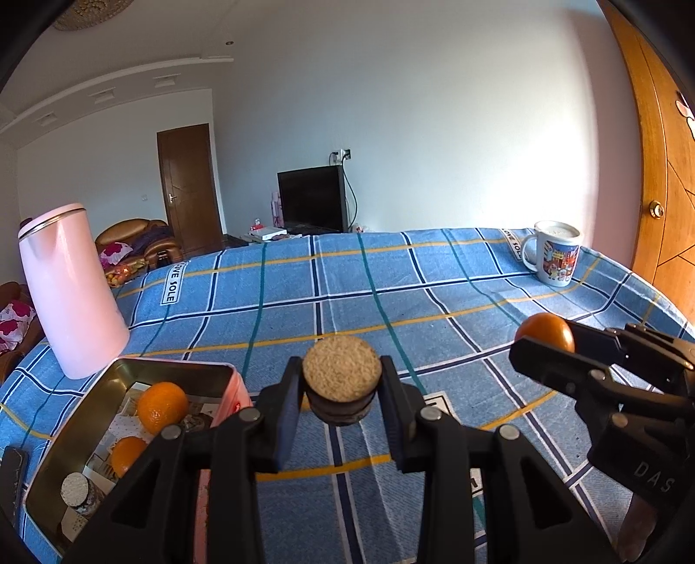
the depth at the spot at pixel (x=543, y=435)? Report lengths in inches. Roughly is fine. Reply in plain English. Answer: The estimated depth of the spot at pixel (x=543, y=435) from the camera is 5 inches.
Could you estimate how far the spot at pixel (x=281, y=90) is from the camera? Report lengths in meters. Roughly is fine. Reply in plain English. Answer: In this image, the depth of the spot at pixel (x=281, y=90) is roughly 1.81 meters.
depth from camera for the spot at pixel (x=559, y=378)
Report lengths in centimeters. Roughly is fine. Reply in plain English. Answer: From the viewpoint of this photo, the spot at pixel (x=559, y=378) is 8 centimeters away.
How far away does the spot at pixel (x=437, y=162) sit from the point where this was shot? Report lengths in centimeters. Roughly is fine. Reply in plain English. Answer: Looking through the camera, the spot at pixel (x=437, y=162) is about 116 centimeters away.
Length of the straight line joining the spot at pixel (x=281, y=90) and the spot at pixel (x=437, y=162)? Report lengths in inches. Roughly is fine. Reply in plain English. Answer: The vector from the spot at pixel (x=281, y=90) to the spot at pixel (x=437, y=162) has a length of 66 inches.
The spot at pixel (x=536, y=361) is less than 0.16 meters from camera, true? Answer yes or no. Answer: Yes.
